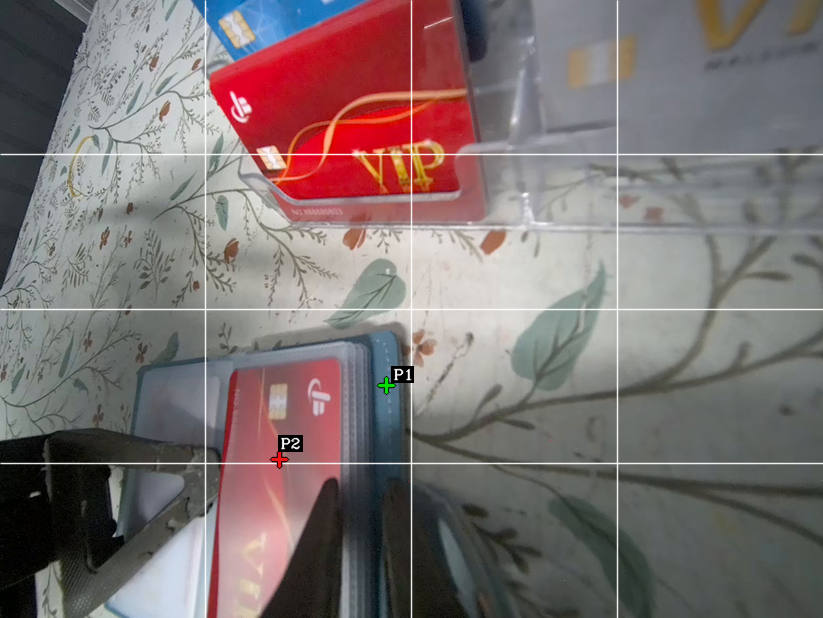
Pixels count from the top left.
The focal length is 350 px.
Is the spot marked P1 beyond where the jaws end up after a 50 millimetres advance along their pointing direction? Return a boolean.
False

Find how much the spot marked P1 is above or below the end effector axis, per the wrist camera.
18 millimetres up.

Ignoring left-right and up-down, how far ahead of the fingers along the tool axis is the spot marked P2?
17 millimetres.

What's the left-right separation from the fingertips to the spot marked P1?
8 millimetres right.

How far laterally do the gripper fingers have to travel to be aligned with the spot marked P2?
26 millimetres left.

